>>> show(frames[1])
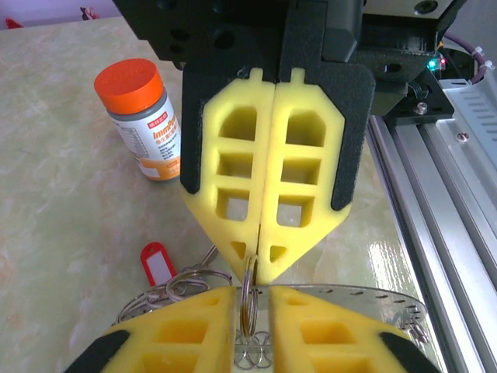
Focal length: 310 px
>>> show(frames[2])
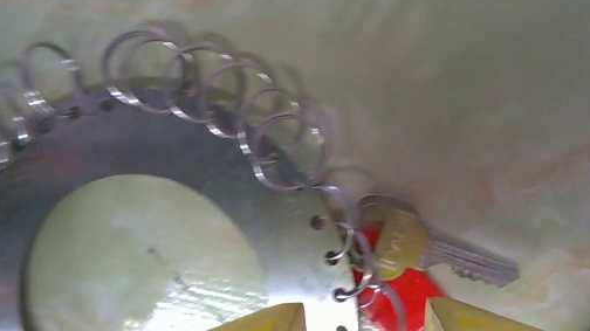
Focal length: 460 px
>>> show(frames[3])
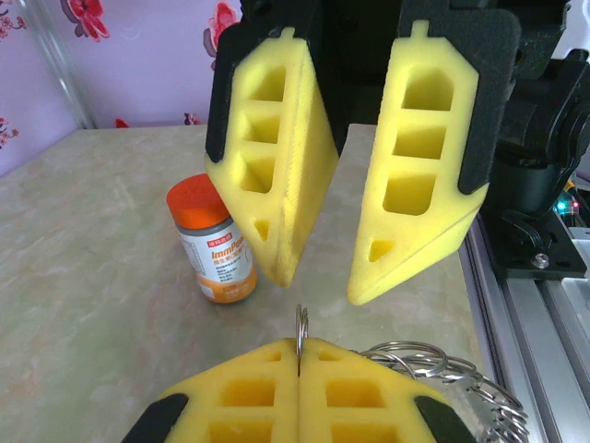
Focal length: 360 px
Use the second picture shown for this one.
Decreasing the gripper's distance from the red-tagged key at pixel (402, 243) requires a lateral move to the right.
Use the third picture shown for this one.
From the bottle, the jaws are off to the right as seen in the photo.
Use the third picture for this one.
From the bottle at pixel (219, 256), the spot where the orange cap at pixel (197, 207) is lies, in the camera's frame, 0.011 m to the left, 0.037 m up and 0.025 m back.
